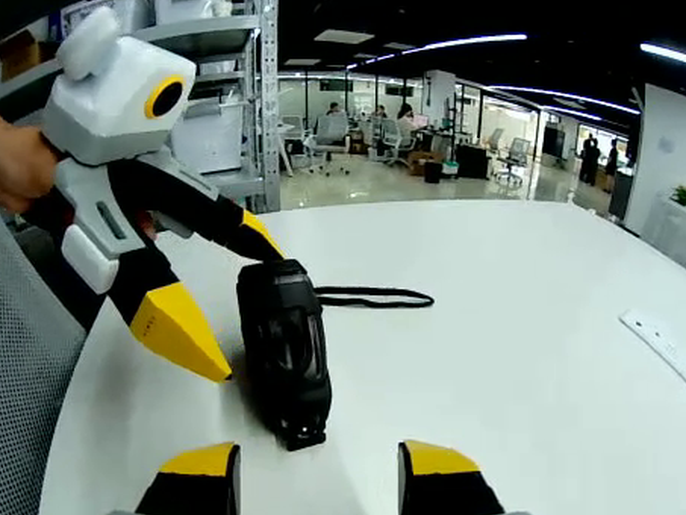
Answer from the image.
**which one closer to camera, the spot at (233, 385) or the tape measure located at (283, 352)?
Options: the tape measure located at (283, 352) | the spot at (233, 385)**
the tape measure located at (283, 352)

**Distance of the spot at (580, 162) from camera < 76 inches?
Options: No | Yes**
No

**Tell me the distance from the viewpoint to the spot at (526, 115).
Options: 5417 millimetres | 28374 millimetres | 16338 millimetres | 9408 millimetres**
5417 millimetres

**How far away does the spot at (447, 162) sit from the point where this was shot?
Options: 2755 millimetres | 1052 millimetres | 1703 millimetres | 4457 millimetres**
4457 millimetres

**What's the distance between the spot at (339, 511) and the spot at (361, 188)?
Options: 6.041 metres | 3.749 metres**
3.749 metres

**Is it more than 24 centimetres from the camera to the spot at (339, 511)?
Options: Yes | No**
No

